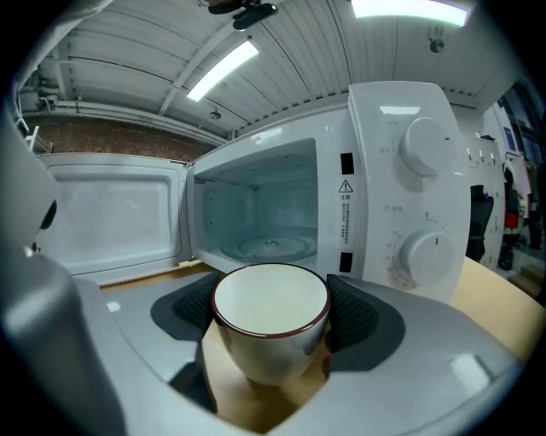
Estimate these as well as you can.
* **camera-to-pixel x=365, y=192 distance:** 3.5 in
* **farther object (the turntable at x=274, y=246 | pixel x=338, y=216):** The turntable at x=274, y=246
* **lens-to-pixel x=229, y=148 distance:** 7.7 in
* **depth at pixel x=222, y=141:** 108.9 in
* **3D distance between pixel x=338, y=216 and the turntable at x=274, y=246:** 8.0 in
* **3D dist pixel x=297, y=106 to pixel x=235, y=110:** 47.9 in
